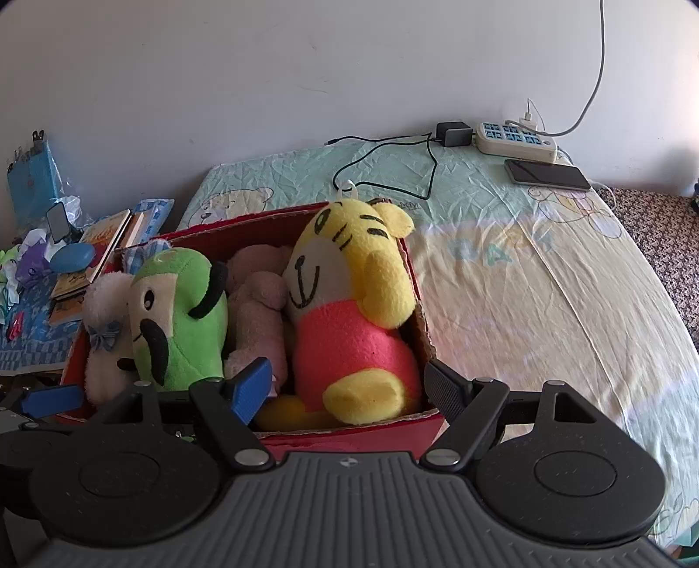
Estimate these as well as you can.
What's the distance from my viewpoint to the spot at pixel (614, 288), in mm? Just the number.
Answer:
336
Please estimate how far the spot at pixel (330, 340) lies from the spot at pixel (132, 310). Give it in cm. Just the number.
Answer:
14.0
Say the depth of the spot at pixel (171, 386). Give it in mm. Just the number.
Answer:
164
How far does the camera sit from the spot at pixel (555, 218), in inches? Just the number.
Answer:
17.1
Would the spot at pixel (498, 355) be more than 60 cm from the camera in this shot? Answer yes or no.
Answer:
no
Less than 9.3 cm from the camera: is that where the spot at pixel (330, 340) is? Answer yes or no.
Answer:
no
